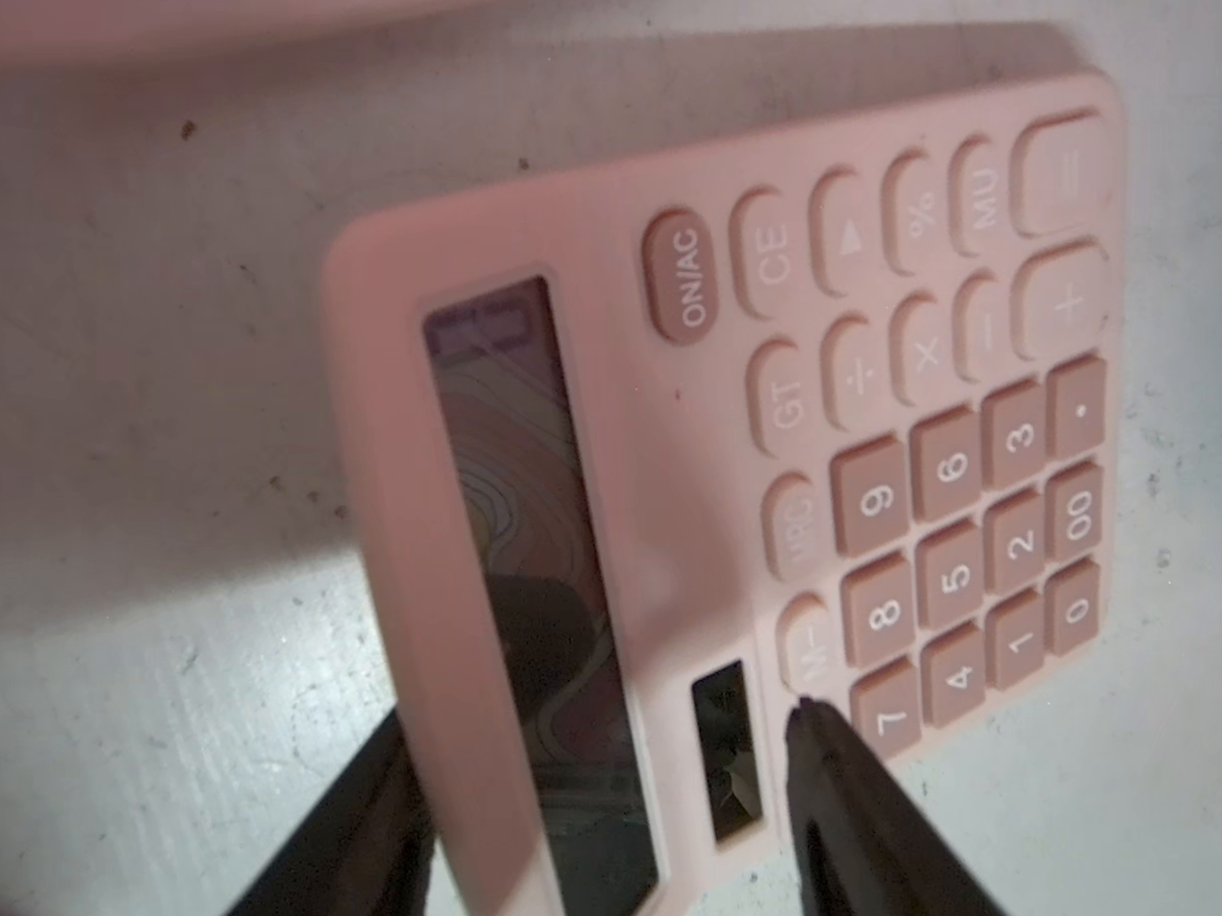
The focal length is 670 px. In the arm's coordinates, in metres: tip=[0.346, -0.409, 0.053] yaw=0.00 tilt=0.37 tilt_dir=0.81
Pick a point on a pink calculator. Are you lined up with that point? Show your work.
Pink calculator: at (841, 417)
Going straight down, the gripper lands at: (606, 723)
Gap right in the image ≈ 0.042 m
Gap up in the image ≈ 0.037 m
Image right, in the arm's axes = (cos(yaw), sin(yaw)) = (cos(0.00), sin(0.00)) = (1.000, 0.000)
Image up, in the arm's axes = (-sin(yaw), cos(yaw)) = (0.000, 1.000)
Move = gap right × image right + gap up × image up = 0.042 × (1.000, 0.000) + 0.037 × (0.000, 1.000) = (0.042, 0.037) m
Target = tip + move = (0.346, -0.409) + (0.042, 0.037) = (0.388, -0.372) m
Distance to move = √(0.042² + 0.037²) = 0.056 m
Lined up (within 0.02 m)? 0.056 ≥ 0.02, so no
